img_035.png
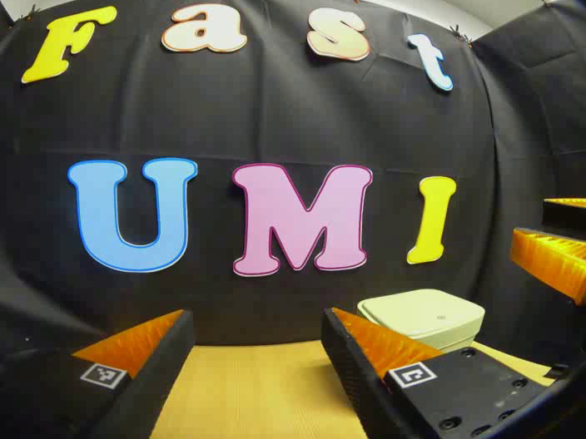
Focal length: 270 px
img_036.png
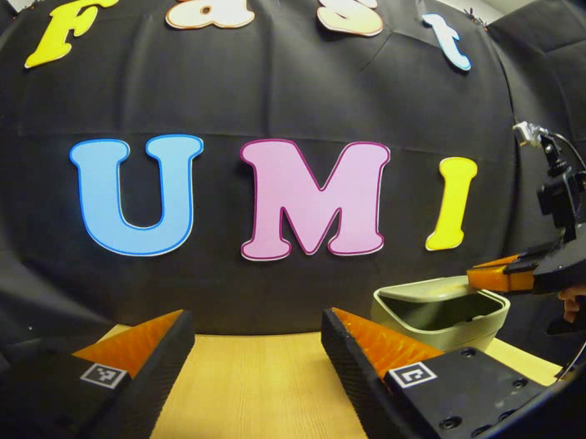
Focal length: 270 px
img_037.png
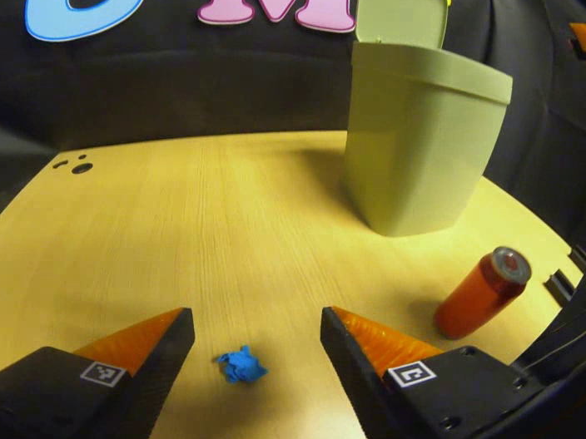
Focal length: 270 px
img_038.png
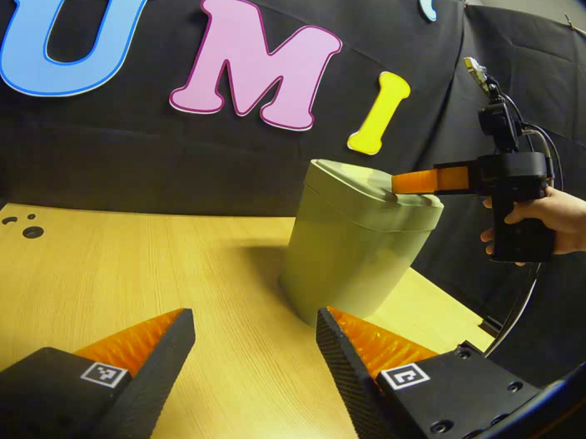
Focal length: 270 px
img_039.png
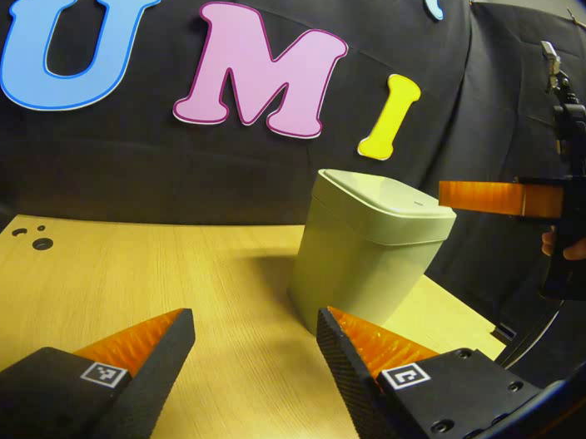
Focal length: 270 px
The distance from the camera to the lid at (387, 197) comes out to 37.2 cm.
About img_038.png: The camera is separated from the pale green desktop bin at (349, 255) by 38.3 cm.
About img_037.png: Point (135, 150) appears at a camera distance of 52.8 cm.
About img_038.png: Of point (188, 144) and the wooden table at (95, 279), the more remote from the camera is point (188, 144).
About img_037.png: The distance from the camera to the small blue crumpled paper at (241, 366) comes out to 19.3 cm.
